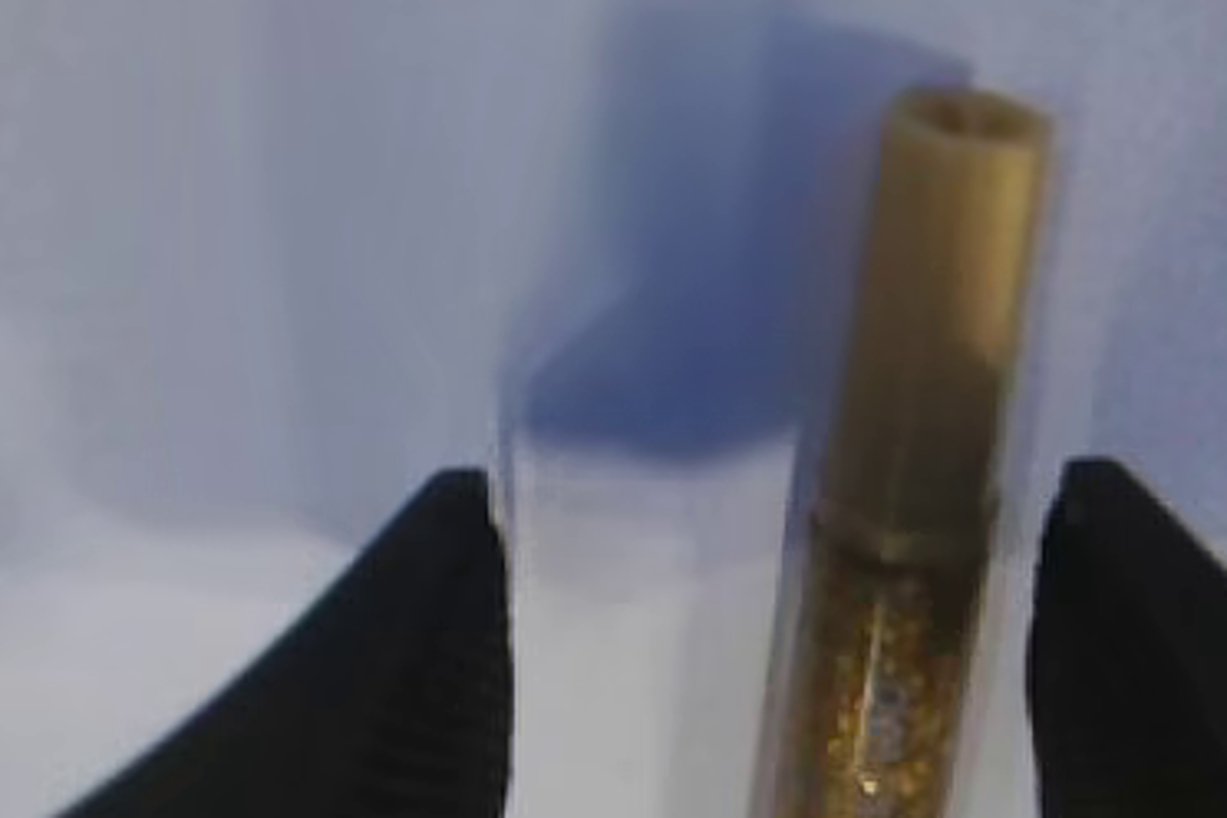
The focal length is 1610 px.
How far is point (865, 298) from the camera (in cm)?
11.7
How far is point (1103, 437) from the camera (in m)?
0.130
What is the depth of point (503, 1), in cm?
11.4
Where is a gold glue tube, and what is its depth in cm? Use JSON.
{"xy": [902, 512], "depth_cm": 11.7}
